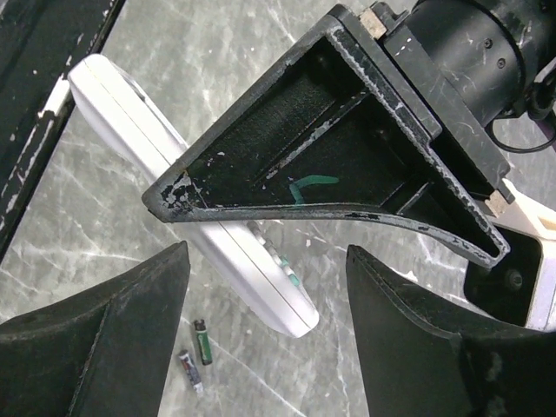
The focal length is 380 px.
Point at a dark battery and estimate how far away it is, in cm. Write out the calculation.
Position in the image: (202, 338)
Edges: (198, 319), (208, 364)
Size in the image = √((208 - 198)² + (364 - 319)²) = 46 px
Real size ≈ 4.4 cm
Depth = focal length × real size / size in the image = 380 × 4.4 / 46 = 36.3 cm
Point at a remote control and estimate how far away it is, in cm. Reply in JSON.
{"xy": [120, 112], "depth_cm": 12.3}
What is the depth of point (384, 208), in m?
0.132
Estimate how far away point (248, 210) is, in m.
0.127
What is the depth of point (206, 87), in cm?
35.5
